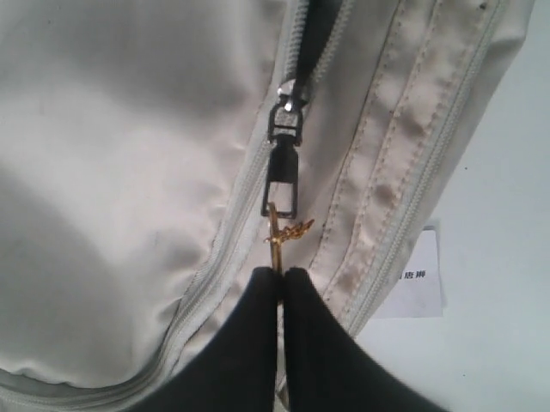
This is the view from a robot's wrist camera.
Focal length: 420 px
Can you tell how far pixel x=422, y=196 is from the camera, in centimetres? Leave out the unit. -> 16.1
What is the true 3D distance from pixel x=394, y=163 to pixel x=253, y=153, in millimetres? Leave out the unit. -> 57
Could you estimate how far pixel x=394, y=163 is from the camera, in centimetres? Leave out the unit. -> 16.1
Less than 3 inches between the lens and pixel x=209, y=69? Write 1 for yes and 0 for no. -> 0
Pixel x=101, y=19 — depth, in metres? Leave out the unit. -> 0.184
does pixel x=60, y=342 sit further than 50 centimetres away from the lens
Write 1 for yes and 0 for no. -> 0
